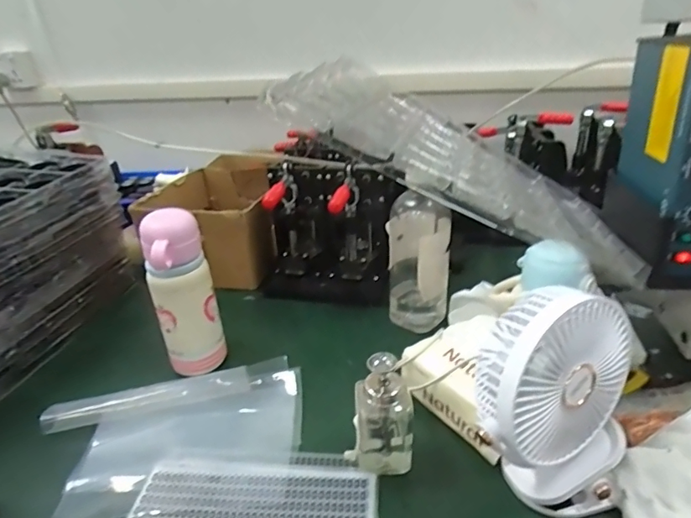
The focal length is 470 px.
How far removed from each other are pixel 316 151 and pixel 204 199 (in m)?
0.310

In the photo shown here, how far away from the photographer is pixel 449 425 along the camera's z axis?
20.33 inches

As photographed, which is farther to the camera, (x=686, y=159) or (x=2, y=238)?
(x=2, y=238)

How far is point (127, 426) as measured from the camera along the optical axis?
544 millimetres

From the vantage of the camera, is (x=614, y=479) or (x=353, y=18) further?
(x=353, y=18)

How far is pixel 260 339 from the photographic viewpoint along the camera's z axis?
0.710 m

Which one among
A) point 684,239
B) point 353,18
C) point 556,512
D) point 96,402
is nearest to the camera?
point 556,512

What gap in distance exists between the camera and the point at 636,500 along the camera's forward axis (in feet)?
1.339

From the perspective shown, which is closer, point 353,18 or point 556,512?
point 556,512

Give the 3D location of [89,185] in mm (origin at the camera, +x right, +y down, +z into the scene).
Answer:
(-416, -120, 762)

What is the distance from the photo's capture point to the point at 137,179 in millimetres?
1236

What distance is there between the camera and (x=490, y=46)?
1773 mm

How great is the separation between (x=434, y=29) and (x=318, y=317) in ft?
4.344

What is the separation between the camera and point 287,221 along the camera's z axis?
87.0 cm

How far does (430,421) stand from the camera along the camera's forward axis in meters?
0.527

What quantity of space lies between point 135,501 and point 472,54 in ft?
6.230

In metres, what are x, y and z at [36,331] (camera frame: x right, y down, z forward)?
(-0.438, 0.102, 0.666)

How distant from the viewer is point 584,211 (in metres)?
0.717

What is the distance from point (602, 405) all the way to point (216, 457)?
387 millimetres

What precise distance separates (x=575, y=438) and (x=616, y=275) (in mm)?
176

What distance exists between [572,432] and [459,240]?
1.930 ft

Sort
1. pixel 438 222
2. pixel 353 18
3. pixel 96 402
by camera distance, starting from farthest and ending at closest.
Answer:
pixel 353 18, pixel 438 222, pixel 96 402

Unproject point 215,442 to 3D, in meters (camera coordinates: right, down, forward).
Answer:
(-0.145, 0.205, 0.527)
